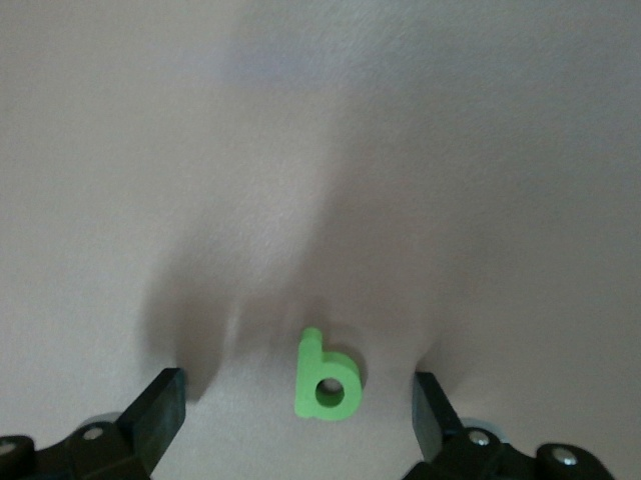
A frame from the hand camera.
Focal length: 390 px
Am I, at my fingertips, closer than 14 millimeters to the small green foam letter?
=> no
